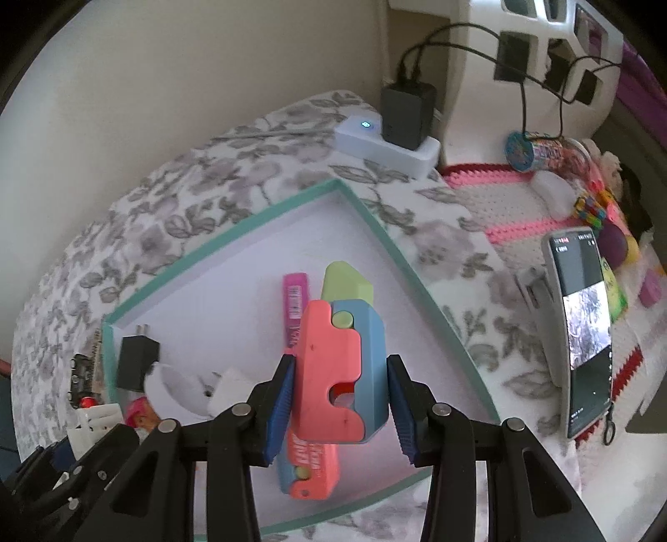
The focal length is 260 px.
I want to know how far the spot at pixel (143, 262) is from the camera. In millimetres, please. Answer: 248 millimetres
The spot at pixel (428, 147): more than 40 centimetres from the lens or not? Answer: no
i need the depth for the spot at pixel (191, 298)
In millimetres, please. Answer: 214 millimetres
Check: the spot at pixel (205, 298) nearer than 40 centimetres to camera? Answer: yes
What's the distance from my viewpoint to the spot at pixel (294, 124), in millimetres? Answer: 309 millimetres
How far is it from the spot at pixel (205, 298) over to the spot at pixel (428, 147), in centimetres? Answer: 26.3 centimetres
